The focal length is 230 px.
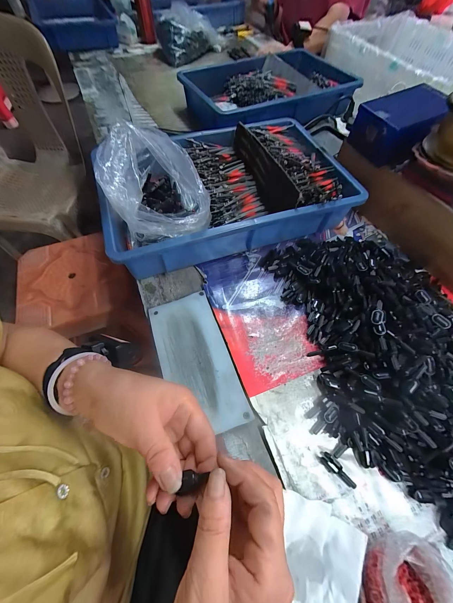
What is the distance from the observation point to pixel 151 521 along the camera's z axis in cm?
35.3

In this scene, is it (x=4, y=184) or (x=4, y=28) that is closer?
(x=4, y=28)

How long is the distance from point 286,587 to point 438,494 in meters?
0.24

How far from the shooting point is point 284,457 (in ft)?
0.90

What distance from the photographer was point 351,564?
0.729 ft

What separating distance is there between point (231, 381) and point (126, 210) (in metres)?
0.27

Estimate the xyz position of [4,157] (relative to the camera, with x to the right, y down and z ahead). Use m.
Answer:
(-0.940, -0.611, 0.987)

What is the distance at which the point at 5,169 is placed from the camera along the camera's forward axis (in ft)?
3.25

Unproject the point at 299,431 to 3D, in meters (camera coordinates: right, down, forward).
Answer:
(0.091, 0.161, 0.290)

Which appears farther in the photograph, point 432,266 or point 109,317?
point 109,317

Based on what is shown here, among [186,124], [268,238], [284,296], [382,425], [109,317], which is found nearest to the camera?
[382,425]

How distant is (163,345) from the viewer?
13.14 inches

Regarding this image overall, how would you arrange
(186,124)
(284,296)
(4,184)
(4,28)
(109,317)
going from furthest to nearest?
1. (4,184)
2. (4,28)
3. (186,124)
4. (109,317)
5. (284,296)

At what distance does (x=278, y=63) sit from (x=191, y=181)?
0.64m

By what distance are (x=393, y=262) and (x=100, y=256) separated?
26.92 inches

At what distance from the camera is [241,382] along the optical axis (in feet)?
1.02

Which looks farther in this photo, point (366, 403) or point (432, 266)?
point (432, 266)

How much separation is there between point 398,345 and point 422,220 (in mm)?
247

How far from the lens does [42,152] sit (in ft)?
3.29

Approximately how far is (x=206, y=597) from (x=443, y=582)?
24.2cm

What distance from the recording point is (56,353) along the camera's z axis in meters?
0.27

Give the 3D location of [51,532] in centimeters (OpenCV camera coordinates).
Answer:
(-15.1, 19.9, 20.1)

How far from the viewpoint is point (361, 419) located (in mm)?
286
